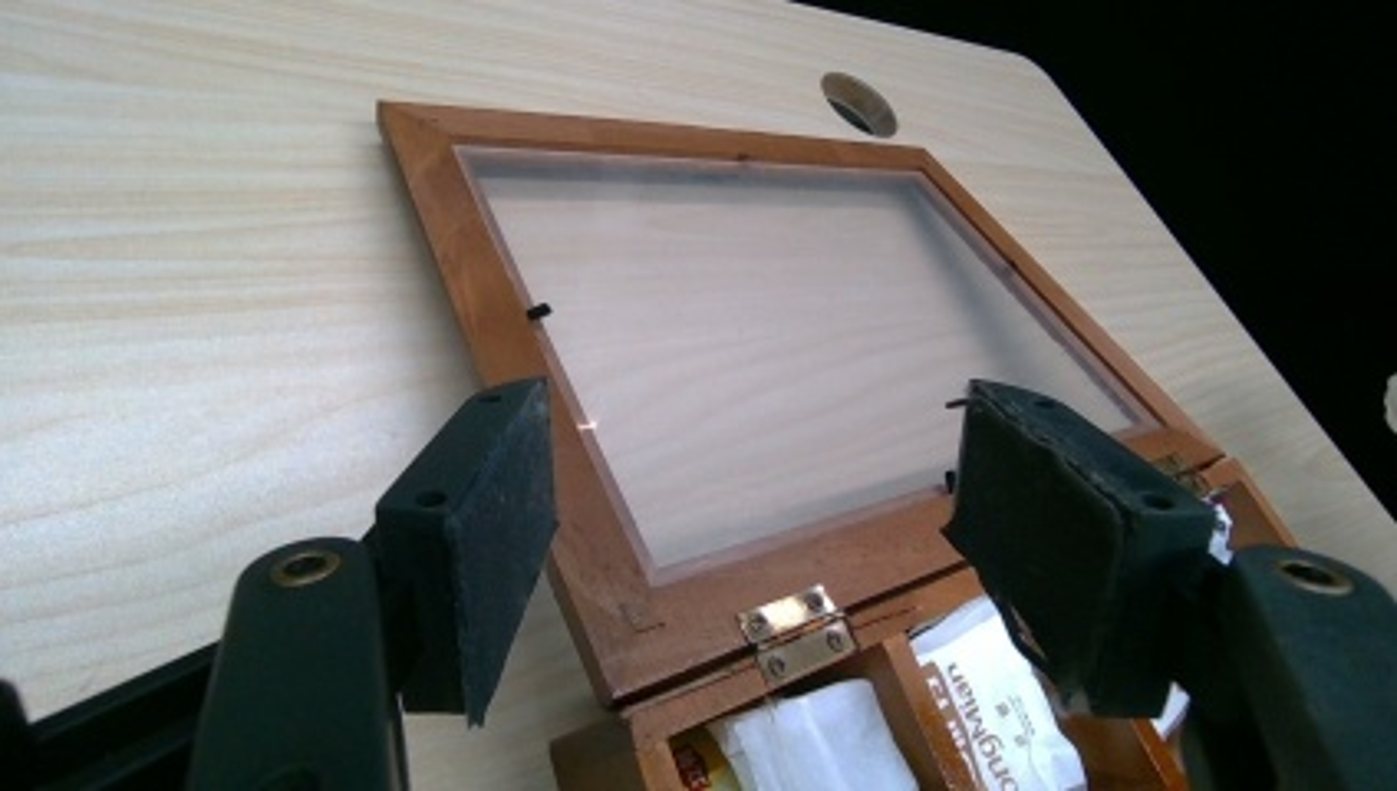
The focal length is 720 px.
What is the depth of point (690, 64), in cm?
33.7
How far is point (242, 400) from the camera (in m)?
0.173
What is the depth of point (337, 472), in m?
0.175
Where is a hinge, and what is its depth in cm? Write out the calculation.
Location: (798, 634)
Edges: (782, 597), (812, 670)
Span in the image = sqrt((812 - 782)**2 + (670 - 597)**2) = 79 px
Real span ~ 1.6 cm
Distance = focal length * real span / span in the image = 720 * 1.6 / 79 = 14.6 cm
